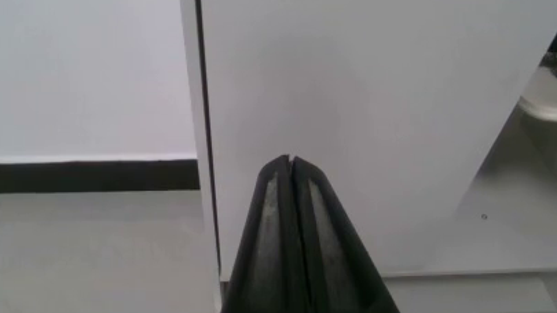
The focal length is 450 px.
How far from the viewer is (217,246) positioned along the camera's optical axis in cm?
48.9

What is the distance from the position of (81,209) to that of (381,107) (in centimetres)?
60.8

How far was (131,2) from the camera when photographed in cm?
58.6

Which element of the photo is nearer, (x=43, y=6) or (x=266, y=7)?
(x=266, y=7)

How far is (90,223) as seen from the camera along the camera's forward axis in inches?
29.88

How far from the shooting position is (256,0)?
0.985 ft

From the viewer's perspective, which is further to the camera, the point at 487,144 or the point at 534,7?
the point at 487,144

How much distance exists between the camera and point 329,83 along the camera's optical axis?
351 millimetres

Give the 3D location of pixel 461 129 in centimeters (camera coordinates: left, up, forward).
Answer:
(-15.8, 2.3, 39.8)

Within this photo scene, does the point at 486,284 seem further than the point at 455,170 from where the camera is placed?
Yes

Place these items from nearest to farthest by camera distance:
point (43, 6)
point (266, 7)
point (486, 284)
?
point (266, 7), point (43, 6), point (486, 284)

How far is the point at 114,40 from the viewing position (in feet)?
2.03

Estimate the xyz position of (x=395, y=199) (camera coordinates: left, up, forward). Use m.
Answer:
(-0.118, -0.045, 0.459)

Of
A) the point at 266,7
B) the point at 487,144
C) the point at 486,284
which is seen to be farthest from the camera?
the point at 486,284

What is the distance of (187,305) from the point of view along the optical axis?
2.211 feet

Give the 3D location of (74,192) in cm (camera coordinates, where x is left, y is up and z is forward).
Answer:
(37.3, -6.6, 79.2)

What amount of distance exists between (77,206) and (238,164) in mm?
506

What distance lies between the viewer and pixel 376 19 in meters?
0.32

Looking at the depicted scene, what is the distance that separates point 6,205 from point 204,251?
0.38 meters

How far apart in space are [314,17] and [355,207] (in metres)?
0.22

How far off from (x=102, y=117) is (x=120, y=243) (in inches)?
8.43

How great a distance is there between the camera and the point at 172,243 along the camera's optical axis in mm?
744

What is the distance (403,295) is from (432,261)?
0.14 meters
